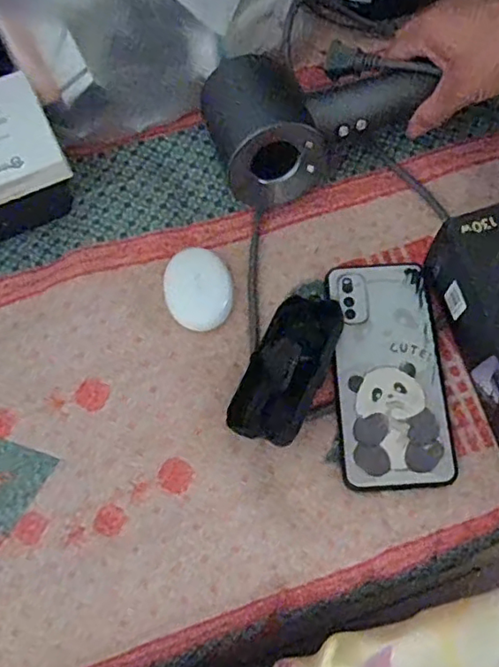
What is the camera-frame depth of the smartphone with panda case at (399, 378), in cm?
41.7
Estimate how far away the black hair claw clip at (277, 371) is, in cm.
40.4
